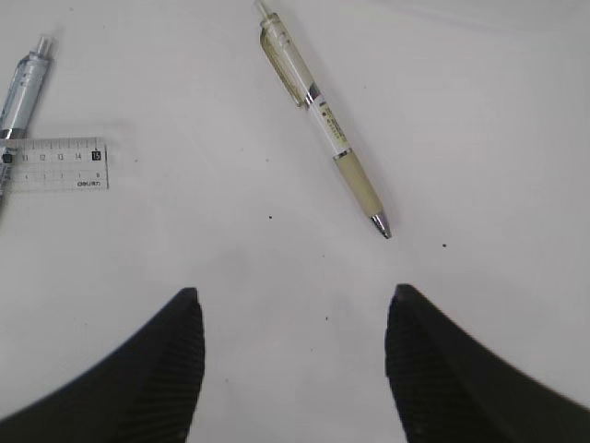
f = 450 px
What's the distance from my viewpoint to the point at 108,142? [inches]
10.2 inches
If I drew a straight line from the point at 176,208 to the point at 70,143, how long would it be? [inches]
2.6 inches
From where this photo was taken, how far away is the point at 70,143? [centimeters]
25.1 centimeters
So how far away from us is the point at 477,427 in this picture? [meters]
0.067 meters
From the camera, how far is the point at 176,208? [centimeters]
26.3 centimeters
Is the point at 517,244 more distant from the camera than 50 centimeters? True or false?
false
